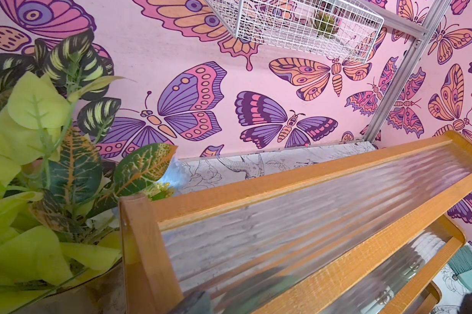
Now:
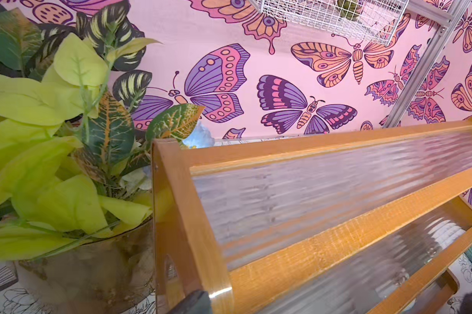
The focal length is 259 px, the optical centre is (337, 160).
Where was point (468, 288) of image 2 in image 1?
[451, 295]
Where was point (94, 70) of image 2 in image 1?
[54, 111]
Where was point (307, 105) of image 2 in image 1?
[287, 119]
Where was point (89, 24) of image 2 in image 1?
[49, 56]
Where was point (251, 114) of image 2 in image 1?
[229, 131]
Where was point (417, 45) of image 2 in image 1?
[394, 57]
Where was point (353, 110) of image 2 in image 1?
[334, 122]
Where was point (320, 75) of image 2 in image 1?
[299, 89]
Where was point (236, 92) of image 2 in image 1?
[212, 110]
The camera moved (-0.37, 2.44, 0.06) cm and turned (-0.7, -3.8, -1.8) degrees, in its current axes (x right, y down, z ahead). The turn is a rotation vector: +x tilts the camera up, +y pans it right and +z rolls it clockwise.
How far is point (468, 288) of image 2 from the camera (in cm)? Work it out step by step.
In image 1: (451, 295)
Lens distortion: small, but non-square pixels can throw off triangulation
Estimated depth ≈ 56.8 cm
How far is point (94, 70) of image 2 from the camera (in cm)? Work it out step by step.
In image 1: (54, 111)
Lens distortion: small, but non-square pixels can throw off triangulation
Estimated depth ≈ 21.2 cm
